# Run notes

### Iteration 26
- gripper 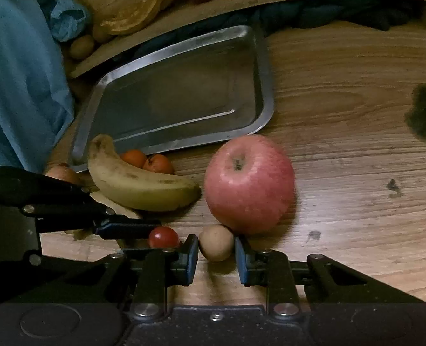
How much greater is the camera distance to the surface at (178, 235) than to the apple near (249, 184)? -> 6.3 centimetres farther.
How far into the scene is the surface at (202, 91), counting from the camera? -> It's about 28.0 centimetres away.

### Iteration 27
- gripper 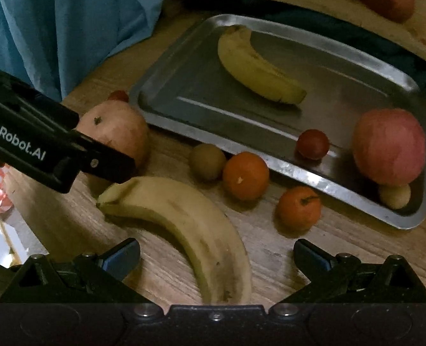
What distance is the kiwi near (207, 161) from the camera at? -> 16.8 centimetres from the camera.
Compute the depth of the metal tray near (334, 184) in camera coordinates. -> It's about 15.6 centimetres away.
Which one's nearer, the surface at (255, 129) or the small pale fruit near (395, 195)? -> Pretty sure it's the small pale fruit near (395, 195).
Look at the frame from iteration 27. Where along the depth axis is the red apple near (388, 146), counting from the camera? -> Roughly 12.1 centimetres from the viewpoint.
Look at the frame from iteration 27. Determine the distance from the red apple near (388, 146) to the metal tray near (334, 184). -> Looks like 5.0 centimetres.
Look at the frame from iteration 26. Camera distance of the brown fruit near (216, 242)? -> Looks like 14.2 centimetres.
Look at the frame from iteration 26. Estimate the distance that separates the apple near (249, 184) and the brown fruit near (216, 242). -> Best guess: 4.1 centimetres.
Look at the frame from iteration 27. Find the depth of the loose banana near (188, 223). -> I'd say 13.7 centimetres.
